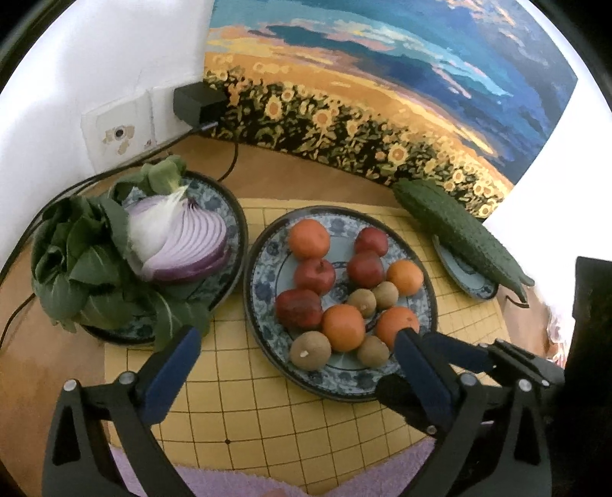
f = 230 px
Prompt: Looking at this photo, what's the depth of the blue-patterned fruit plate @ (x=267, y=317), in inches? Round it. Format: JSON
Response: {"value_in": 6}

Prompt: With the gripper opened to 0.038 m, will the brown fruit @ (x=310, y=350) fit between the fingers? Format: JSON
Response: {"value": true}

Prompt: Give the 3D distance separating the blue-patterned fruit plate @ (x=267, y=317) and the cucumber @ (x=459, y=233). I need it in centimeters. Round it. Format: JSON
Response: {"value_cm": 23}

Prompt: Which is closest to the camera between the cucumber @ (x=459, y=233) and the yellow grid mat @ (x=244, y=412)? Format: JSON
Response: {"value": "yellow grid mat"}

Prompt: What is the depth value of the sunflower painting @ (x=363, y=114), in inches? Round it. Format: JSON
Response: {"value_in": 9}

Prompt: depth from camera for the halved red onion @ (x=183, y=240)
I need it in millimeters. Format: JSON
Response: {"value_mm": 132}

